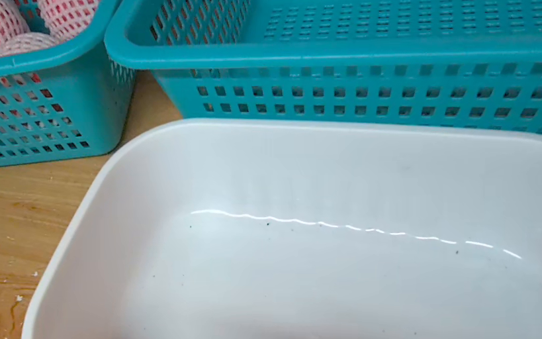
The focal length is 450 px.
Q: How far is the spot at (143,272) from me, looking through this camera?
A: 26.0cm.
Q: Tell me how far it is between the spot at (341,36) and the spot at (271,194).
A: 18.1cm.
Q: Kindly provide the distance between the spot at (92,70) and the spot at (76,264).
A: 12.6cm.
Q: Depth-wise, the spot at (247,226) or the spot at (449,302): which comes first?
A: The spot at (449,302).
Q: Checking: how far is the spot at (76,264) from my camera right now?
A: 20.9cm.
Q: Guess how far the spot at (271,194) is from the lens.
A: 27.1cm.
